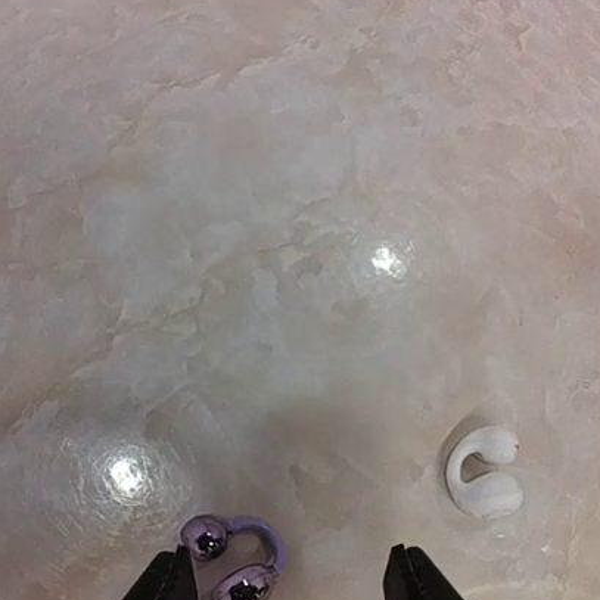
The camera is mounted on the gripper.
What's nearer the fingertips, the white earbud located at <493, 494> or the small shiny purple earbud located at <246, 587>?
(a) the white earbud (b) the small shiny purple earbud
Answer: (b) the small shiny purple earbud
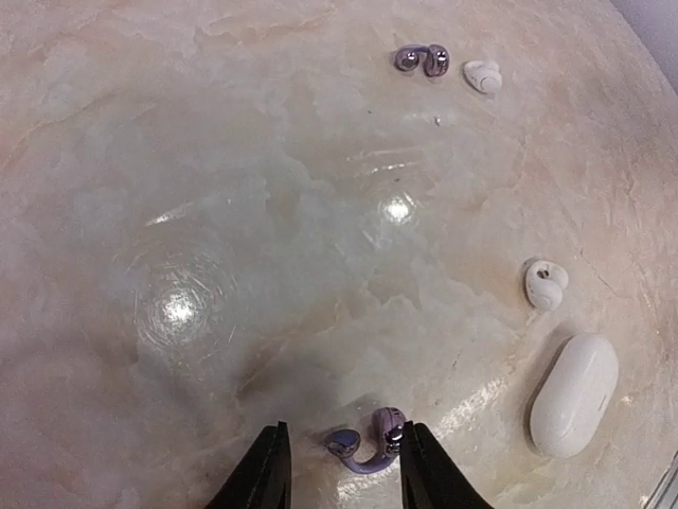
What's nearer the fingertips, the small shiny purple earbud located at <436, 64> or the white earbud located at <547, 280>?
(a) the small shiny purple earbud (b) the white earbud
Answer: (b) the white earbud
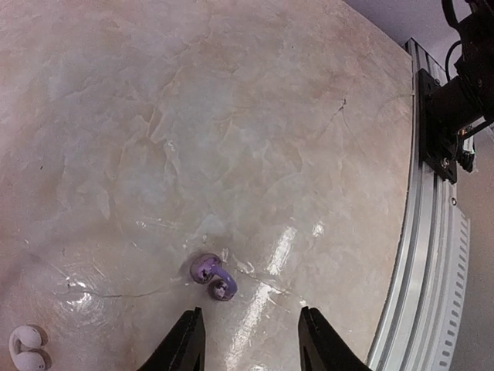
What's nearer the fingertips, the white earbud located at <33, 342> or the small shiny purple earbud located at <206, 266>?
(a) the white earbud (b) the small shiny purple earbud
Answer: (b) the small shiny purple earbud
